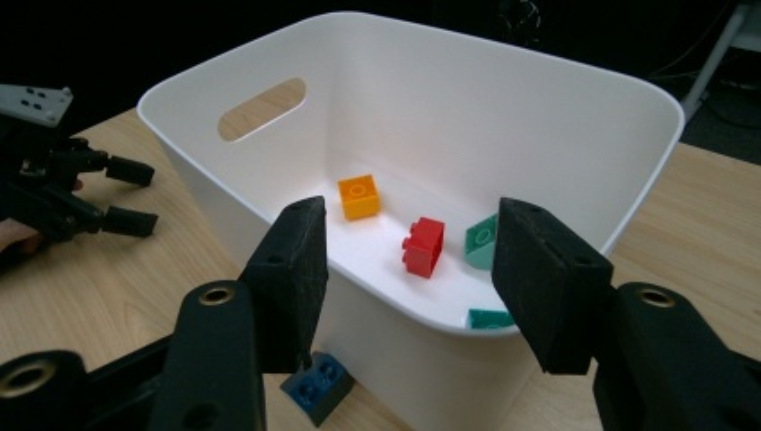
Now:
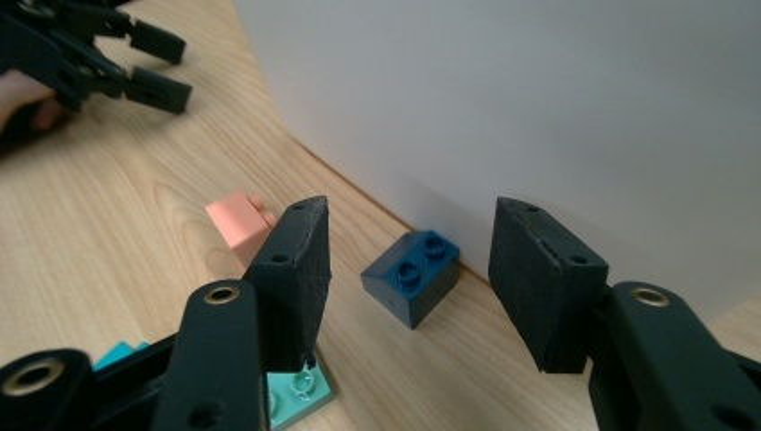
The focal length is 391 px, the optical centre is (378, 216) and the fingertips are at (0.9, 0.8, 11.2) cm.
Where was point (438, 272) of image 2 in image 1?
[330, 387]
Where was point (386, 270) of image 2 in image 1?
[291, 389]
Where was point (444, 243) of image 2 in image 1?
[332, 365]
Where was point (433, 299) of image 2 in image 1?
[331, 404]
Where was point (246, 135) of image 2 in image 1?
[202, 257]
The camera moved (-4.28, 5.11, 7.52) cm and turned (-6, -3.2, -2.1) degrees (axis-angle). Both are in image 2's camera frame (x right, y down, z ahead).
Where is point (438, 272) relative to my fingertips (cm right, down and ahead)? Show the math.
Same point in image 1: (330, 387)
Lens distortion: small
With the camera's turn undone = (330, 387) rotated by (6, 3.2, 2.1) degrees = (348, 338)
Shift in x = 348 - 438 = -90 px
Pixels from centre = 348 - 378 = -30 px
Depth = (focal length * move right - pixels from centre * move ahead) / shift = (391 * (-4.28) - (-30) * 7.52) / (-90) = (-1673.48 - (-225.6)) / (-90) = -1447.88 / (-90) = 16.1 cm
Right of the camera = (x - centre x) * depth / focal length = (438 - 378) * 16.1 / 391 = 2.5 cm
Down from the camera = (y - centre y) * depth / focal length = (272 - 216) * 16.1 / 391 = 2.3 cm
Offset = (right, down, depth) - fingertips = (2.5, 2.3, 16.1) - (0.9, 0.8, 11.2) = (1.6, 1.5, 4.9) cm
Is that point where the fingertips would close? no
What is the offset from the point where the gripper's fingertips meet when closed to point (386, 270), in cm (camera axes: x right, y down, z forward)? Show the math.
Same point in image 1: (291, 389)
Lens distortion: small
With the camera's turn undone = (291, 389) rotated by (6, 3.2, 2.1) degrees = (311, 338)
Shift in x = 311 - 386 = -75 px
Pixels from centre = 311 - 378 = -67 px
Depth = (focal length * move right - pixels from centre * move ahead) / shift = (391 * (-4.28) - (-67) * 7.52) / (-75) = (-1673.48 - (-503.84)) / (-75) = -1169.64 / (-75) = 15.6 cm
Right of the camera = (x - centre x) * depth / focal length = (386 - 378) * 15.6 / 391 = 0.3 cm
Down from the camera = (y - centre y) * depth / focal length = (270 - 216) * 15.6 / 391 = 2.2 cm
Offset = (right, down, depth) - fingertips = (0.3, 2.2, 15.6) - (0.9, 0.8, 11.2) = (-0.6, 1.4, 4.4) cm
Is that point where the fingertips would close? no
